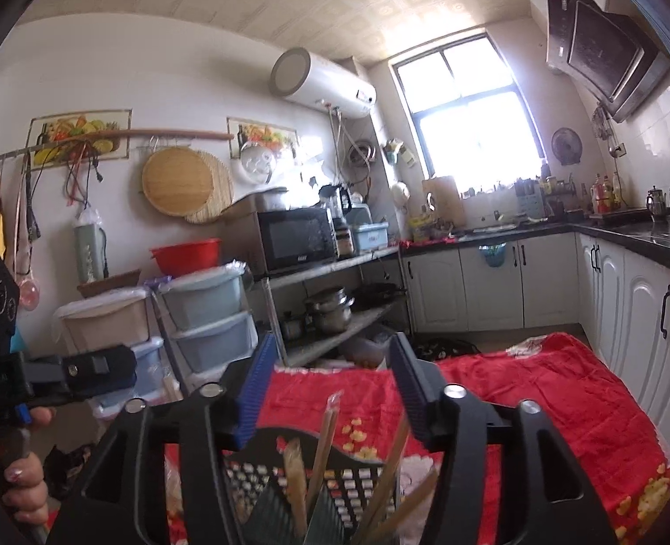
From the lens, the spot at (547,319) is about 1.35 m away.
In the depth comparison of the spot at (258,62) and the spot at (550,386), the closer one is the spot at (550,386).
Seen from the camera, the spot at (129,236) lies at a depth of 0.91 m.
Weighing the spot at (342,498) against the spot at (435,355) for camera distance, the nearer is the spot at (342,498).
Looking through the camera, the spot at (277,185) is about 1.55 m away.
